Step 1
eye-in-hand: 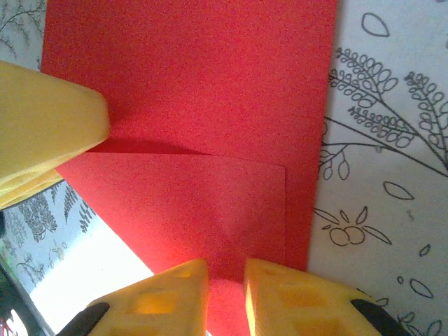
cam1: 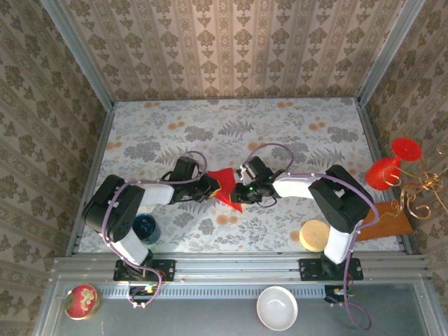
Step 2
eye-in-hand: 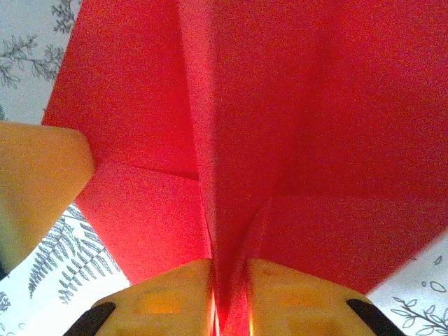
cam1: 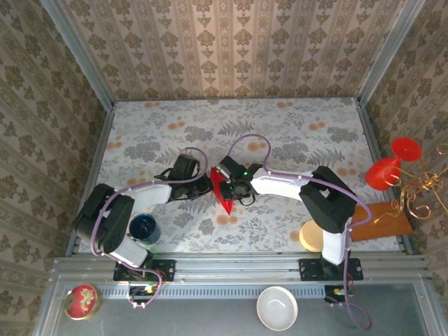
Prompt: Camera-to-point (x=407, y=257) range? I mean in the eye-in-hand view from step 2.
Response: I'd say 9.4 cm.

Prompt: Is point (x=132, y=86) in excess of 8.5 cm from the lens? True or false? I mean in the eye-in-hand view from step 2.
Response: true

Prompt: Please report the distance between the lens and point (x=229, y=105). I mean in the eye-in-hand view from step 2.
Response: It's roughly 9.2 cm from the lens.

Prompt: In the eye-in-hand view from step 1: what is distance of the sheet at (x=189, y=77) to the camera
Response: About 8.7 cm.

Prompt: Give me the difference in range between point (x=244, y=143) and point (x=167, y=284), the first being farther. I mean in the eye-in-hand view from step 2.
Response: I'd say 2.2 cm.

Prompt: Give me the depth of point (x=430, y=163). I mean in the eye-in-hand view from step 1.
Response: The depth is 5.8 cm.

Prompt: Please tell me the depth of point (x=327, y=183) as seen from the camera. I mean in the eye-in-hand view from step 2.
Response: Its depth is about 9.5 cm.

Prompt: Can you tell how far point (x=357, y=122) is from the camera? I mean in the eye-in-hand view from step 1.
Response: 6.4 cm.

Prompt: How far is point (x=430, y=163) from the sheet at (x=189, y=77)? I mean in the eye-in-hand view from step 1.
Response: It's about 6.8 cm.

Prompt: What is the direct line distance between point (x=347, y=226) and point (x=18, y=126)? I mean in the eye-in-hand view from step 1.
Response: Roughly 8.5 cm.

